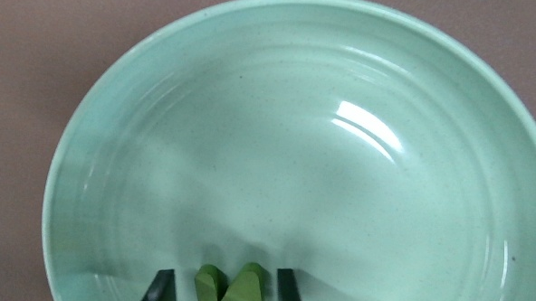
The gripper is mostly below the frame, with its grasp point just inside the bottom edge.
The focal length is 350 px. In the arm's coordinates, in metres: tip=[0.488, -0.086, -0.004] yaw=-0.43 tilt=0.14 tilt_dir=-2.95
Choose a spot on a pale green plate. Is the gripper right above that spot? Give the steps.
Pale green plate: pixel (315, 135)
Where the gripper would land: (225, 286)
Gap right in the picture ≈ 0.040 m
Gap up in the picture ≈ 0.072 m
Picture right, in the arm's axes = (cos(yaw), sin(yaw)) = (cos(-0.43), sin(-0.43)) = (0.909, -0.417)
Picture up, in the arm's axes = (-sin(yaw), cos(yaw)) = (0.417, 0.909)
Move = gap right · picture right + gap up · picture up = 0.040 · (0.909, -0.417) + 0.072 · (0.417, 0.909) = (0.066, 0.049) m
Goal = tip + move = (0.488, -0.086) + (0.066, 0.049) = (0.554, -0.037) m
Length of the move = √(0.066² + 0.049²) = 0.082 m
Lined up (within 0.02 m)? 0.082 ≥ 0.02, so no
